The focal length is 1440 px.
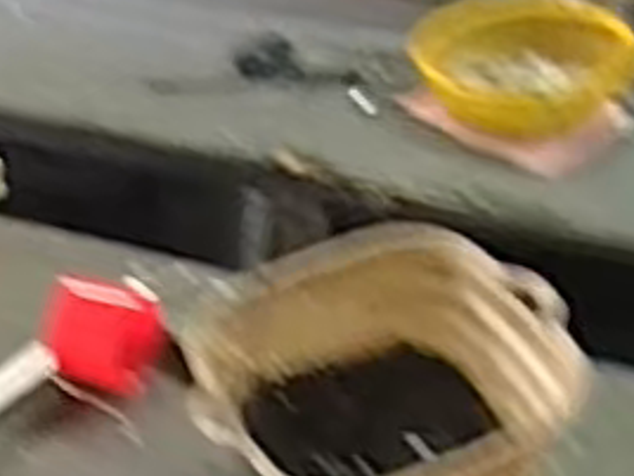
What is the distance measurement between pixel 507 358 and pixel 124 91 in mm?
984

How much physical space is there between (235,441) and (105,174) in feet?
4.471

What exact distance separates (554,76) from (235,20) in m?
0.571

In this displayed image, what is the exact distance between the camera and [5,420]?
935 millimetres

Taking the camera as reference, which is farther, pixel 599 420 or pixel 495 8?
pixel 495 8

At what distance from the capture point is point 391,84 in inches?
73.65

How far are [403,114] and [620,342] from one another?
379 millimetres

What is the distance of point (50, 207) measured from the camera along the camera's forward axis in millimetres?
2169

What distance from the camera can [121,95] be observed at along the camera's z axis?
69.46 inches

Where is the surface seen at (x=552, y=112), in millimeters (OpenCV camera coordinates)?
(275, -148, 1744)

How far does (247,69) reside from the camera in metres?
1.884

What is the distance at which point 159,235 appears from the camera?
2.100 m

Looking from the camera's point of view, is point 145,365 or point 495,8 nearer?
point 145,365

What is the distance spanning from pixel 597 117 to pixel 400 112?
9.31 inches

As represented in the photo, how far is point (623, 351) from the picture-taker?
5.602 ft

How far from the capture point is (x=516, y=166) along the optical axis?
1701 mm

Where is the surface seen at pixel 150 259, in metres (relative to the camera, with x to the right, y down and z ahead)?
(-0.135, 0.017, 1.159)

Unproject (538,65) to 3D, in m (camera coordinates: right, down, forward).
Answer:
(0.271, -0.214, 1.831)

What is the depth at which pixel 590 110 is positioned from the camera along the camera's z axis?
1.750 m

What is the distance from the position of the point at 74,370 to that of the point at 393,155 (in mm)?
789

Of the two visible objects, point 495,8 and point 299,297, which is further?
point 495,8
